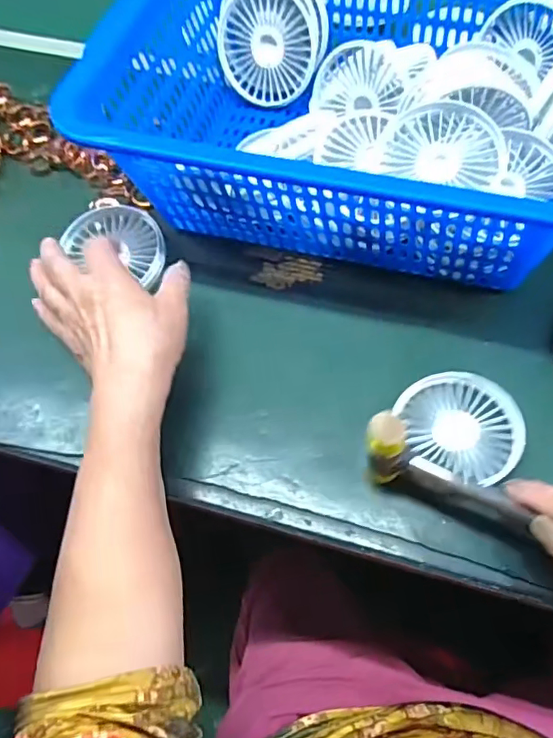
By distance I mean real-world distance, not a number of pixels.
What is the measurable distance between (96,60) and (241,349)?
22.1cm

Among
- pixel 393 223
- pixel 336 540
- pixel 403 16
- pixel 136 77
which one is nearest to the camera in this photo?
pixel 336 540

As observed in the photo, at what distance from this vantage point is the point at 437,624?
550 millimetres

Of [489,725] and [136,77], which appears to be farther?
[136,77]

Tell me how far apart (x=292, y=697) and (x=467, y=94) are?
51.2 centimetres

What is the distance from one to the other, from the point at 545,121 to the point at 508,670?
0.518 meters

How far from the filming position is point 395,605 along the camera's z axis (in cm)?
57.2

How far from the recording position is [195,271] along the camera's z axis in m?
0.473

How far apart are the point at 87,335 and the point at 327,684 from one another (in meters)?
0.372

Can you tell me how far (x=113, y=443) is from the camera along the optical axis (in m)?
0.332

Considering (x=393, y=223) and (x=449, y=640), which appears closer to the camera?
(x=393, y=223)

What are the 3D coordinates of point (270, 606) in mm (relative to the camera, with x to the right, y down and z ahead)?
(-7, 294, 620)

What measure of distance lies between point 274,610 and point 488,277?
45.2 cm

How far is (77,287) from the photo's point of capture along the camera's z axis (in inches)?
15.08

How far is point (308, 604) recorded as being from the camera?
59.6cm

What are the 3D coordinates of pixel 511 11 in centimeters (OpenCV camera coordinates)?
(19.6, -28.6, 46.9)

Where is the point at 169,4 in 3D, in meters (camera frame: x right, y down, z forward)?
(-0.078, -0.280, 0.494)

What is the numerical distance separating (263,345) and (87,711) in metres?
0.266

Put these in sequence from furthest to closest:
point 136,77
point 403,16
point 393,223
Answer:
point 403,16 > point 136,77 > point 393,223

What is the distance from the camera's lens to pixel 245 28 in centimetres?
53.7

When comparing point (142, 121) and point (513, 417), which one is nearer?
point (513, 417)

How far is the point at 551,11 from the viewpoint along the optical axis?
44.9 centimetres

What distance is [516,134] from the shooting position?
0.391 m
